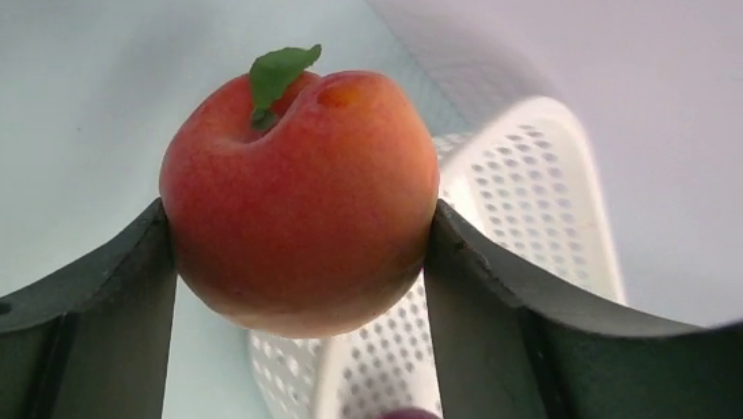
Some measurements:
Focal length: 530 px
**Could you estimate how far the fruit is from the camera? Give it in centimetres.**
around 10.6 cm

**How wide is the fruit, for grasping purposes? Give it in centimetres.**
around 6.2 cm

